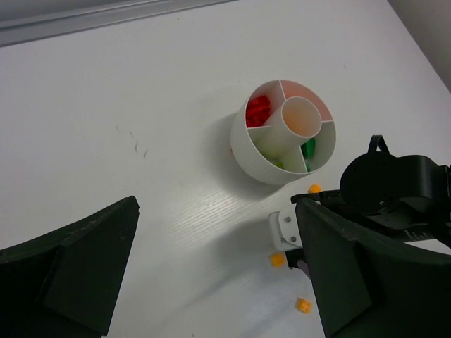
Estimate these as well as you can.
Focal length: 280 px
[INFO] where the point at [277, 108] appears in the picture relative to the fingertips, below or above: Above.
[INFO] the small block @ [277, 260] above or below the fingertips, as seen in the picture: Below.
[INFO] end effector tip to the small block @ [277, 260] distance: 309 mm.
